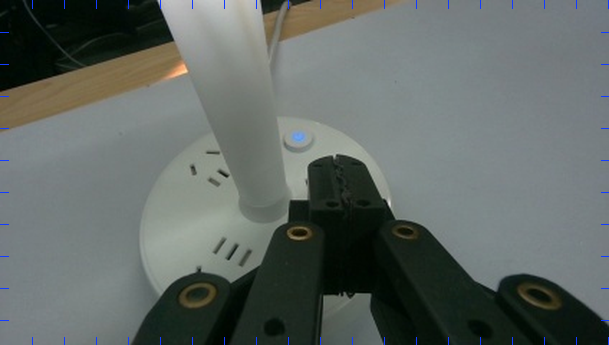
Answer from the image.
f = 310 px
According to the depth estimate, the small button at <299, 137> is 16.4 cm from the camera.
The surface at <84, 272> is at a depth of 15.6 cm.
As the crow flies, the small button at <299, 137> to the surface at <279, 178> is 4.5 cm.
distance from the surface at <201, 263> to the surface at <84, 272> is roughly 7.7 cm
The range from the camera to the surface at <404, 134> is 20.6 cm.
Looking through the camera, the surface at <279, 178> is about 12.5 cm away.
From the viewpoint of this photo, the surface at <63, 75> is 29.9 cm away.
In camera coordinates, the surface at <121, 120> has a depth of 22.4 cm.
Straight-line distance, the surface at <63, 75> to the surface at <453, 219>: 36.0 cm.
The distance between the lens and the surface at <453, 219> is 16.6 cm.
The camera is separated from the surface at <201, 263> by 12.6 cm.
